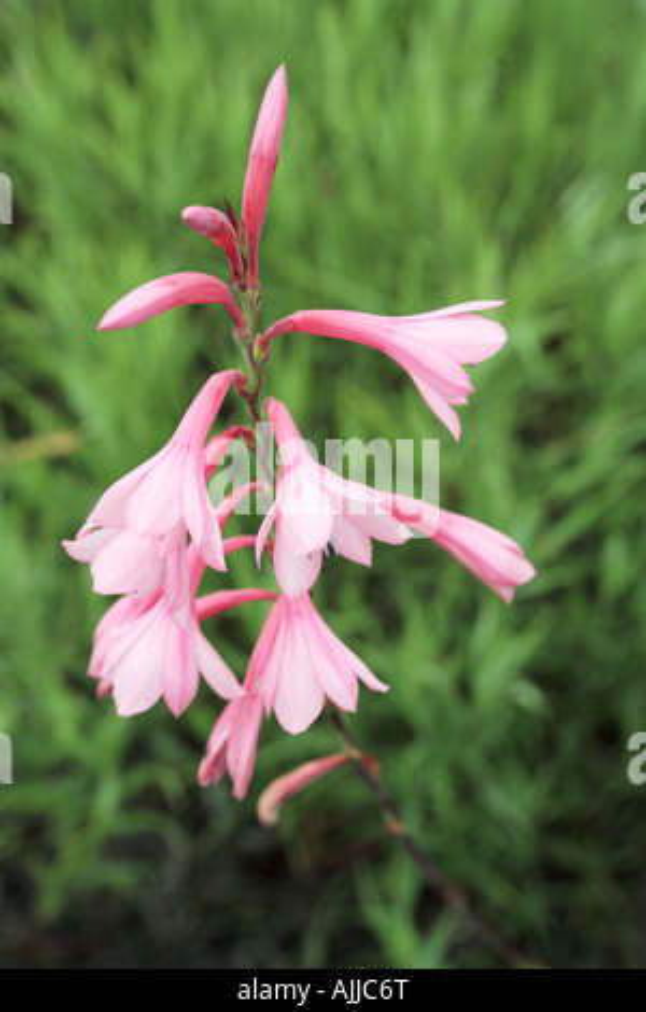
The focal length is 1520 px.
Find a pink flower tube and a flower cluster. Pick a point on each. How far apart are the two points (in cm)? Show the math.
Pink flower tube: pixel (416, 345), depth ≈ 34.1 cm
Flower cluster: pixel (298, 519), depth ≈ 32.4 cm
Offset in the image plane ≈ 4.7 cm
Depth offset = 34.1 − 32.4 = 1.7 cm
Distance = √(offset in the image plane² + depth offset²) = √(4.7² + 1.7²) = 5.0 cm
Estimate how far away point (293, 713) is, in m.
0.35
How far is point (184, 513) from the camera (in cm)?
32.9
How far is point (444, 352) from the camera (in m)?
0.34
